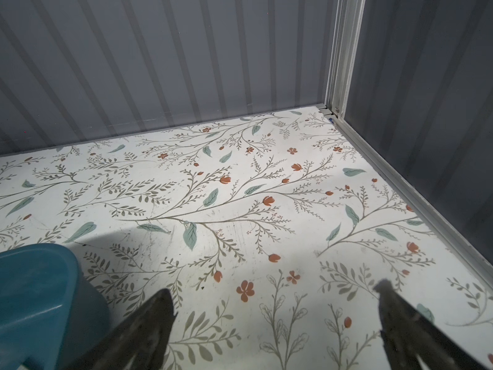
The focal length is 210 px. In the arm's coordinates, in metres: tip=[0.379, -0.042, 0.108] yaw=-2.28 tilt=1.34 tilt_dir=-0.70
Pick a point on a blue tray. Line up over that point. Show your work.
Blue tray: pixel (31, 290)
Spot straight below the gripper: (276, 359)
Gap right in the image ≈ -0.199 m
Gap up in the image ≈ 0.037 m
Image right, in the arm's axes = (cos(yaw), sin(yaw)) = (cos(-2.28), sin(-2.28)) = (-0.651, -0.759)
Image up, in the arm's axes = (-sin(yaw), cos(yaw)) = (0.759, -0.651)
Move = gap right × image right + gap up × image up = -0.199 × (-0.651, -0.759) + 0.037 × (0.759, -0.651) = (0.158, 0.127) m
New position = tip + move = (0.379, -0.042) + (0.158, 0.127) = (0.537, 0.085) m
Distance to move = √(0.158² + 0.127²) = 0.203 m
Lined up to begin with (within 0.02 m)? 0.203 ≥ 0.02, so no
